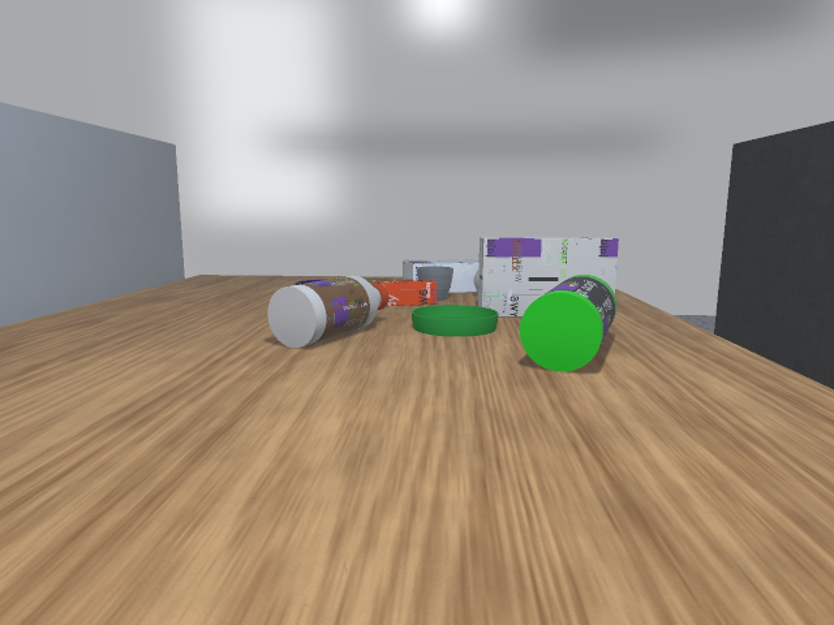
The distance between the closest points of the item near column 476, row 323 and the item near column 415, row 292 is 0.104 meters.
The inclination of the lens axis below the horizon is 10 degrees.
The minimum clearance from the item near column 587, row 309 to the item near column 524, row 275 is 0.042 meters.
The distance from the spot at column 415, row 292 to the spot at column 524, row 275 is 0.155 meters.
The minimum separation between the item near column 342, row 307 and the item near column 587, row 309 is 0.168 meters.
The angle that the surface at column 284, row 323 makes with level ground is 90 degrees.
